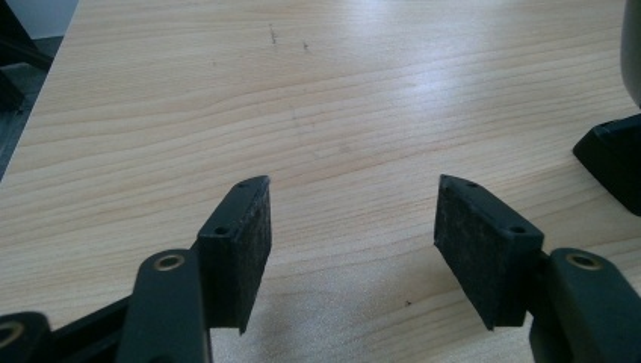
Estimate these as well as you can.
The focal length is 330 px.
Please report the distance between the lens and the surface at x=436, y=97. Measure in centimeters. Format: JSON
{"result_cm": 19.9}
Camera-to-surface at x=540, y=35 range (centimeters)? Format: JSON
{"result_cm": 24.3}
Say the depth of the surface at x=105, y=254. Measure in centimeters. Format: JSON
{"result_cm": 13.7}
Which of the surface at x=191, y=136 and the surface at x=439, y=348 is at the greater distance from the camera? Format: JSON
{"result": "surface at x=191, y=136"}
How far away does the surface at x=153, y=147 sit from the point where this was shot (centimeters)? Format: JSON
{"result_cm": 17.5}
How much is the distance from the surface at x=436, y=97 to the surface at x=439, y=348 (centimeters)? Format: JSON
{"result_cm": 14.1}
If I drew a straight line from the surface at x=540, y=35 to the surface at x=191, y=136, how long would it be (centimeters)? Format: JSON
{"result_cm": 25.8}
